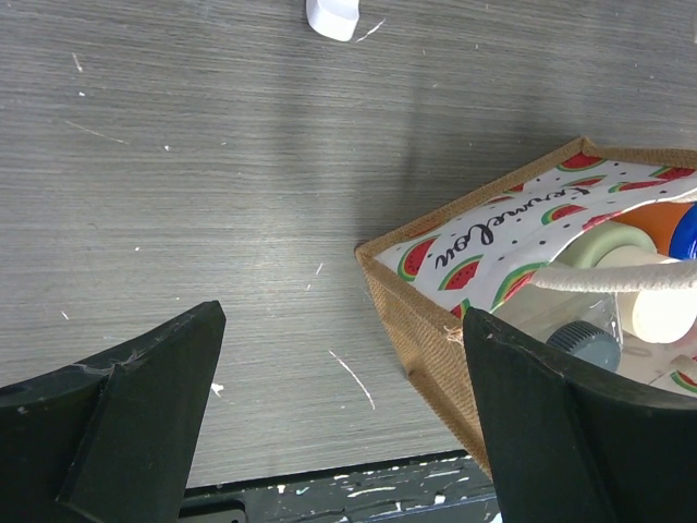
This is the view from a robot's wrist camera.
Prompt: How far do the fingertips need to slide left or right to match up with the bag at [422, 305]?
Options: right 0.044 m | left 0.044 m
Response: right 0.044 m

